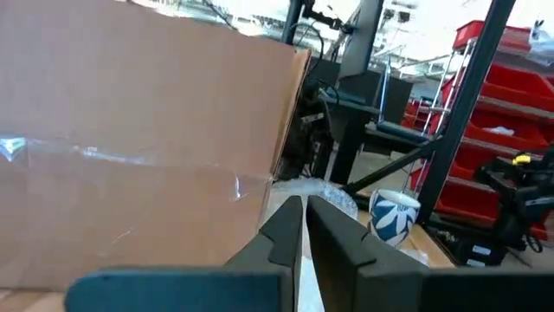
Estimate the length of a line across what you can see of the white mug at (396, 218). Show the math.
Physical span ≈ 8.7 cm
Opposite edges: (370, 205), (411, 226)
Span in pixels = sqrt((411 - 370)^2 + (226 - 205)^2) = 46 px
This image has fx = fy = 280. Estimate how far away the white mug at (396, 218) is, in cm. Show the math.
Depth = focal length * physical span / span in pixels = 280 * 8.7 / 46 = 53.0 cm
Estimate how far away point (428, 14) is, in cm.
371.5
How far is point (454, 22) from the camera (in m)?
3.668
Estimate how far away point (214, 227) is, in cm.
30.3
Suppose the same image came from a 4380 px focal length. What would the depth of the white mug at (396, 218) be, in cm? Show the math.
Depth = focal length * physical span / span in pixels = 4380 * 8.7 / 46 = 828.4 cm
